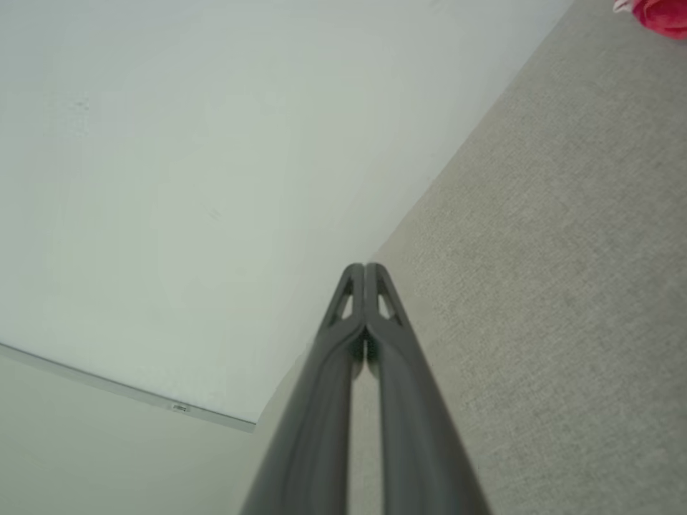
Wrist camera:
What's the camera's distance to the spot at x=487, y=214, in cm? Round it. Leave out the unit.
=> 27
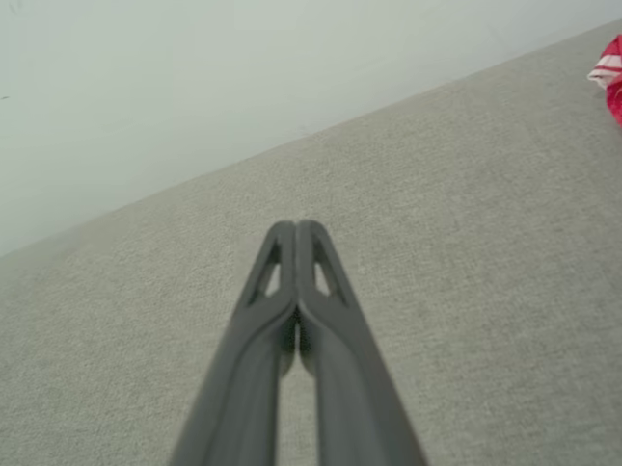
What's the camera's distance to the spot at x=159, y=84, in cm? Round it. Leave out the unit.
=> 63
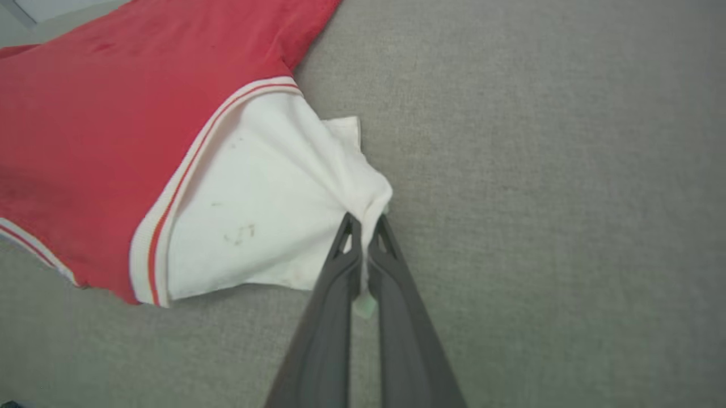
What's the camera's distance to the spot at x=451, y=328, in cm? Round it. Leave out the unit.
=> 12
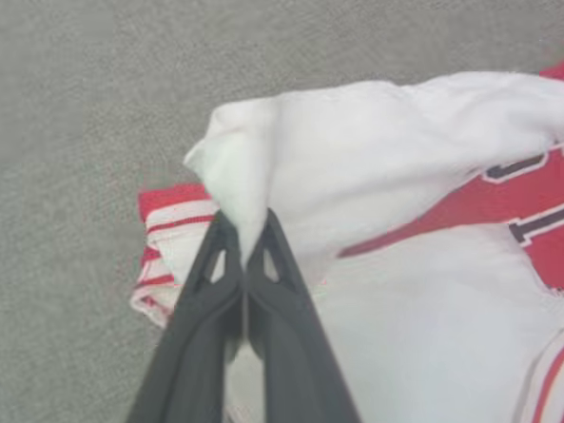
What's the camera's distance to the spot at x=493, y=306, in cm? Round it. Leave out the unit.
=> 20
